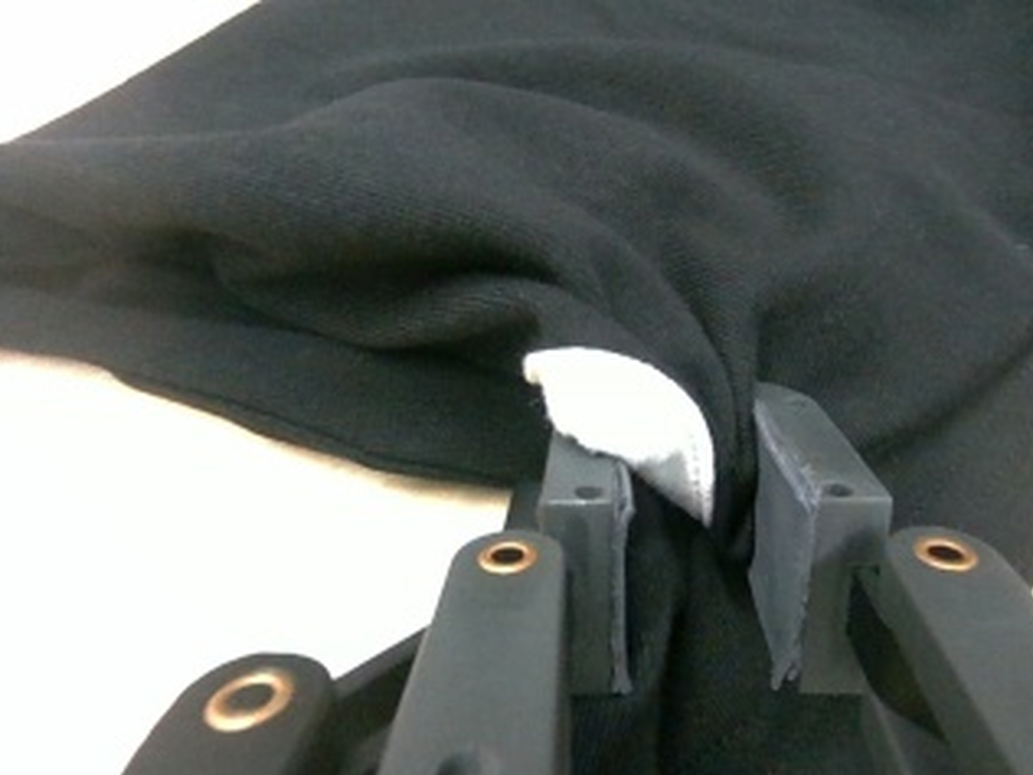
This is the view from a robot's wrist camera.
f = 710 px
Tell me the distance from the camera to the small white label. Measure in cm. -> I'd say 9.4 centimeters.
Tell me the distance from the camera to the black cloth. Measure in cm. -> I'd say 14.1 centimeters.
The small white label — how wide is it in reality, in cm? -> That'd be about 1.3 centimeters.
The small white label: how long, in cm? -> Around 3.0 centimeters long.
